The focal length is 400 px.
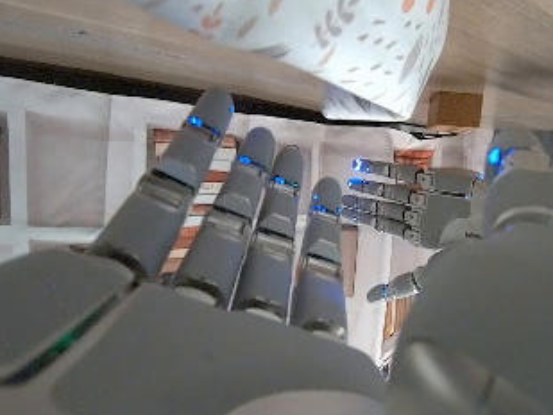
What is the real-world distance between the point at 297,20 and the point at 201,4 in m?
0.03

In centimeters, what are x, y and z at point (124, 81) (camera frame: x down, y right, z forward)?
(-17.4, -22.0, 63.9)

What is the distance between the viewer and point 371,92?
0.15 metres

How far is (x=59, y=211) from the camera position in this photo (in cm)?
61.6

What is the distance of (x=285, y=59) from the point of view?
127 millimetres

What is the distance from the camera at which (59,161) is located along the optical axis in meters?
0.60

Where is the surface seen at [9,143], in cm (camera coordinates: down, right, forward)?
(-7.6, -34.1, 58.2)

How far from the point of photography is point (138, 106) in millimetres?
635

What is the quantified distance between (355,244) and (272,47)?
2.624ft

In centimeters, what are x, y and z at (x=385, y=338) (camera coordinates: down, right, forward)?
(30.9, 28.2, 97.1)

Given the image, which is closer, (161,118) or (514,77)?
(514,77)

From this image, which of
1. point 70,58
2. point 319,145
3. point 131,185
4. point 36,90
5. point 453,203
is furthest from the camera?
point 319,145

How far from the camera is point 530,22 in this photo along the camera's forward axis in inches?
8.70

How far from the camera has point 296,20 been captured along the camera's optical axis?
11.4 centimetres

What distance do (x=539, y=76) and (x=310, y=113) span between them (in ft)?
1.70

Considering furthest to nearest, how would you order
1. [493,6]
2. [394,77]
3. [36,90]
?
[36,90] → [493,6] → [394,77]

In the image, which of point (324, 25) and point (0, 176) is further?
point (0, 176)

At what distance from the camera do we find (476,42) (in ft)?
0.88

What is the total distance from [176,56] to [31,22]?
0.12 metres

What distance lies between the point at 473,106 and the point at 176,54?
34.4 centimetres

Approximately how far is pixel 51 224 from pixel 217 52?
373 millimetres

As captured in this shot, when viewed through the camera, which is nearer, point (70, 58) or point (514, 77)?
point (514, 77)

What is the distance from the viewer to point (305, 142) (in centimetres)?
80.6
